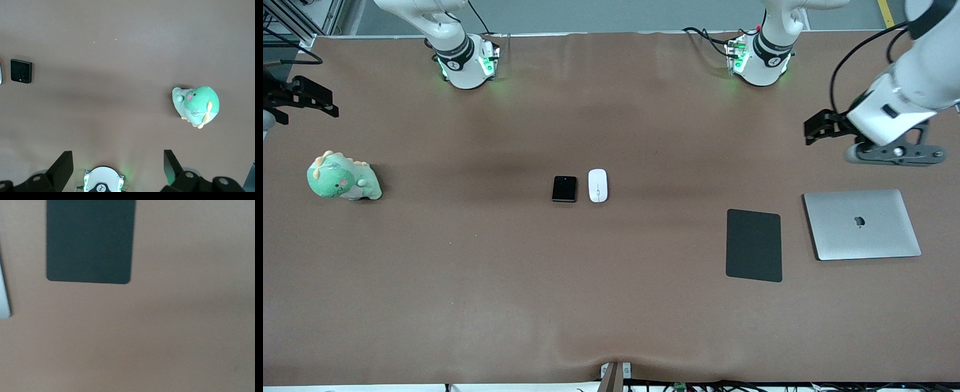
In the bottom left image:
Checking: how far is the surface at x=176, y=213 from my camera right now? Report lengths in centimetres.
55.7 centimeters
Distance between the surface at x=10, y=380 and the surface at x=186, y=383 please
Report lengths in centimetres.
38.0 centimeters
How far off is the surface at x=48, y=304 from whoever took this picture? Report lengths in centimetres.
57.2 centimeters
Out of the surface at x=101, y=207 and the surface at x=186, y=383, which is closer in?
the surface at x=101, y=207
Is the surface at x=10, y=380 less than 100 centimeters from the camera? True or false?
true
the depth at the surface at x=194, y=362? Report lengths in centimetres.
62.6 centimeters
